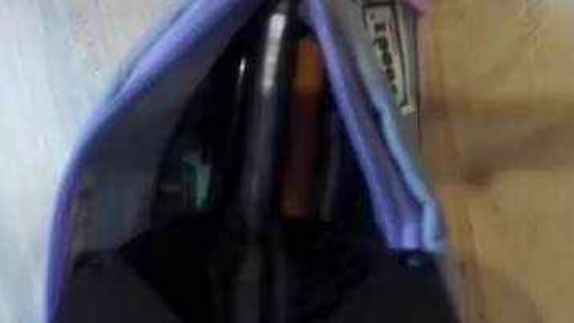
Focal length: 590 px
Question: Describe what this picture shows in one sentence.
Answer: A blurry close-up looks into an open grey and lavender pouch holding several long, thin items, including an orange-brown one, with dark gripper parts at the bottom and a light wooden surface on the right.

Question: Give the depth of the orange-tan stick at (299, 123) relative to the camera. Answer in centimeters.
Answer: 18.4

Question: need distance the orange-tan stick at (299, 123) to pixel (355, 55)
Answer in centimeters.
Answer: 2.6

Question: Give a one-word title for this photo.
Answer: Pouch

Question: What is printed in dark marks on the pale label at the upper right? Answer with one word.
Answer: Letters

